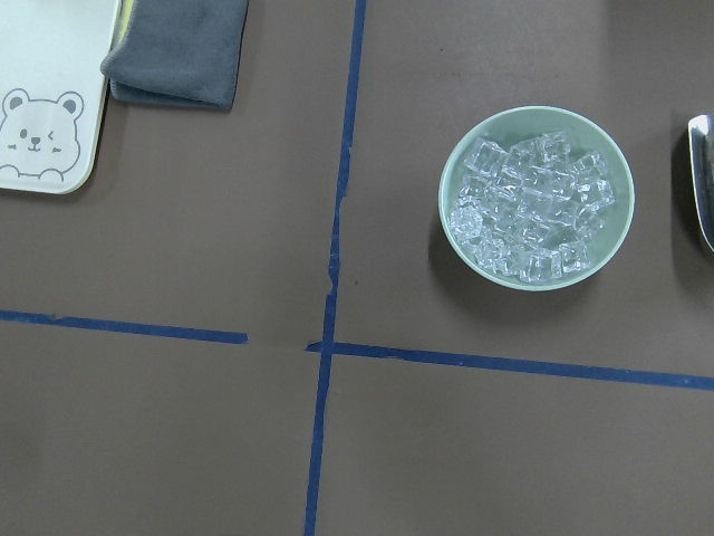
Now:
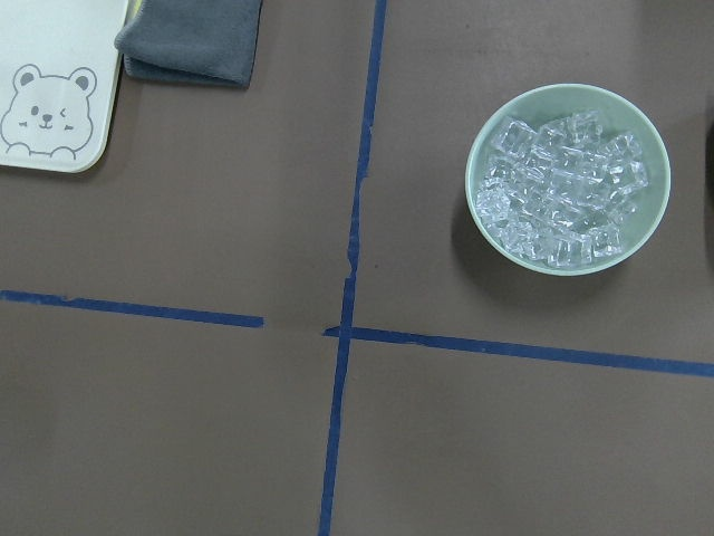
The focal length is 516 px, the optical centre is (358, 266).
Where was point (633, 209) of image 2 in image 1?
[601, 225]
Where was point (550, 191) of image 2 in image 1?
[521, 209]
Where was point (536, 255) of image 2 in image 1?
[508, 270]
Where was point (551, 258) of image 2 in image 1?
[523, 274]
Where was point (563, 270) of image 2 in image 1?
[535, 286]
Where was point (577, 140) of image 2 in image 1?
[546, 159]
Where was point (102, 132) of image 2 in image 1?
[89, 154]
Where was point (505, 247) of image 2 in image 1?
[479, 263]
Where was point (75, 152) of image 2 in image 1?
[63, 174]
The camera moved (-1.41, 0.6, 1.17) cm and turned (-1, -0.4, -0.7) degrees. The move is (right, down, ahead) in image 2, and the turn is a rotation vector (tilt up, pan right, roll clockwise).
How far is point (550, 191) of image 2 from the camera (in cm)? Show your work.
Match in image 1: (521, 209)
Lens distortion: small
Corrected for the turn = (521, 209) rotated by (1, 0.4, 0.7) degrees = (526, 202)
Disparity in x = 526 - 550 = -24 px
Pixels from centre = 526 - 358 = 168 px
Depth = (focal length * move right - pixels from centre * move ahead) / disparity = (516 * (-1.41) - 168 * 1.17) / (-24) = (-727.56 - 196.56) / (-24) = -924.12 / (-24) = 38.5 cm
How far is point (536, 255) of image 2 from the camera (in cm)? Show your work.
Match in image 1: (508, 270)
Lens distortion: small
Corrected for the turn = (508, 270) rotated by (1, 0.4, 0.7) degrees = (512, 263)
Disparity in x = 512 - 536 = -24 px
Pixels from centre = 512 - 358 = 154 px
Depth = (focal length * move right - pixels from centre * move ahead) / disparity = (516 * (-1.41) - 154 * 1.17) / (-24) = (-727.56 - 180.18) / (-24) = -907.74 / (-24) = 37.8 cm
